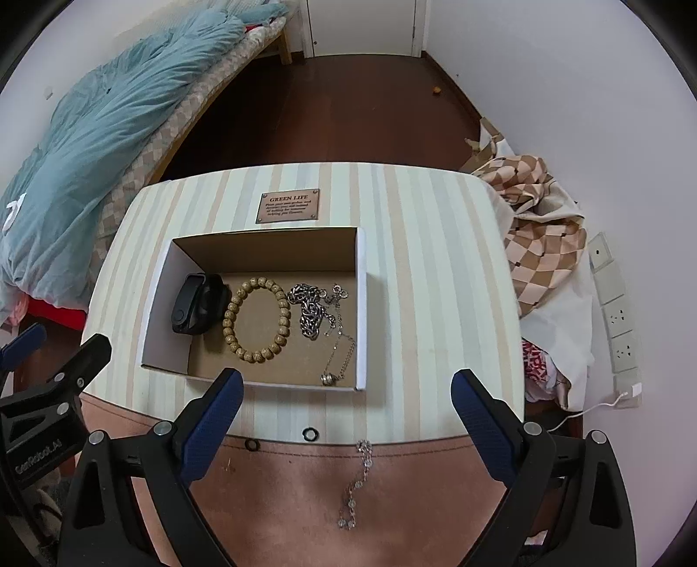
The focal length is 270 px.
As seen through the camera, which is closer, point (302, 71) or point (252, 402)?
point (252, 402)

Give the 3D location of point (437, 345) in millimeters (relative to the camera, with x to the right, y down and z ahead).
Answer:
(84, 46, 236)

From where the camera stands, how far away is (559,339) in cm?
45.9

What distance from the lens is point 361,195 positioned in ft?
0.996

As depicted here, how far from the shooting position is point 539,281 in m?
0.506

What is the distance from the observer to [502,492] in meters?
0.175

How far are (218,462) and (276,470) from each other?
59 mm

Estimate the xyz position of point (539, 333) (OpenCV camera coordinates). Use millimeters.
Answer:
(448, 86, 501)

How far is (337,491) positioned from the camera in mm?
190

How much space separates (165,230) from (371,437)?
0.357 m

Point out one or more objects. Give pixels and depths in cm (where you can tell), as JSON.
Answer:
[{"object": "open cardboard box", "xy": [360, 306], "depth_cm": 17.7}, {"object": "silver chain", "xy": [310, 311]}, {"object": "brown plaque", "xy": [289, 206], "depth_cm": 30.2}, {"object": "crystal bracelet", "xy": [357, 484]}, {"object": "black fitness band", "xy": [193, 302]}, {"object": "ring", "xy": [329, 379]}]

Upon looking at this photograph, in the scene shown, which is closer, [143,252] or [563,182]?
[143,252]

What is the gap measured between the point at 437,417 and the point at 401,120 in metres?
1.292

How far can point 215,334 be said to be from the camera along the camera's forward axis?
0.803ft

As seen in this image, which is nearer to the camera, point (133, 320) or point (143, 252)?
point (133, 320)

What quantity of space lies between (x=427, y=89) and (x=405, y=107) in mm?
346

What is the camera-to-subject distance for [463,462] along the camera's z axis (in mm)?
193

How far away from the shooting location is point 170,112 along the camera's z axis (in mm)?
438
